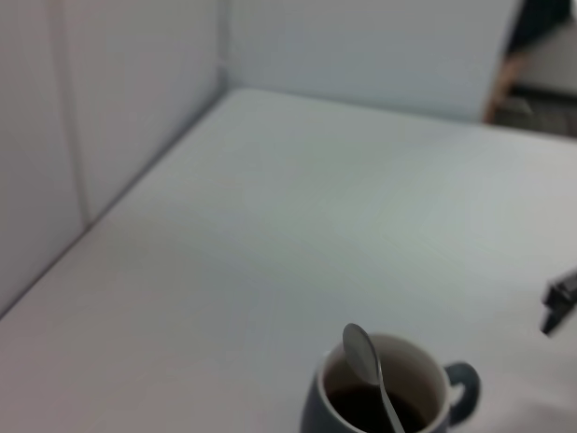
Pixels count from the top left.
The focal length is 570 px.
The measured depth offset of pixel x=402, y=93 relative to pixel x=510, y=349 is 33.3 centimeters.
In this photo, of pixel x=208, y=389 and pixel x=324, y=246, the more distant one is pixel x=324, y=246.
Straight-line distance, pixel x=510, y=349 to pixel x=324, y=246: 19.2 centimeters.
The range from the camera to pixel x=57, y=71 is 48.7 centimeters.
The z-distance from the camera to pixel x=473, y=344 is 47.8 centimeters.
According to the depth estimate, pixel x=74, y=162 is 54.4 centimeters from the camera.
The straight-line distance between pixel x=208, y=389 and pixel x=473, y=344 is 22.1 centimeters.
